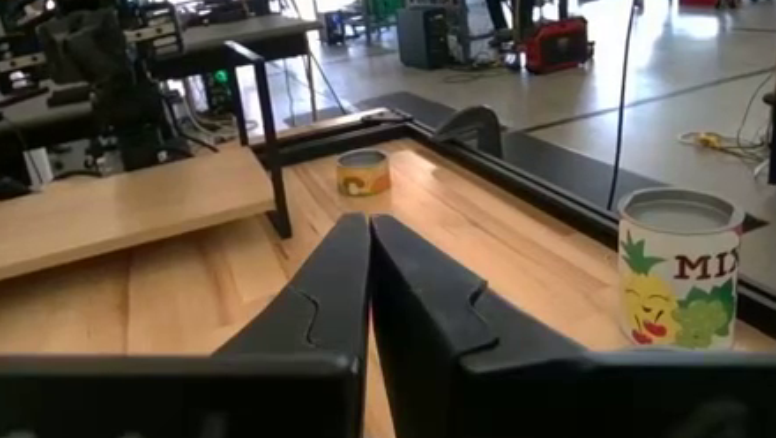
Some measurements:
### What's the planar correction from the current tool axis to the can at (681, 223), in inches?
right: 8.4 inches and down: 4.6 inches

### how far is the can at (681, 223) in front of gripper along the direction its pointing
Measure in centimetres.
about 21.4 centimetres

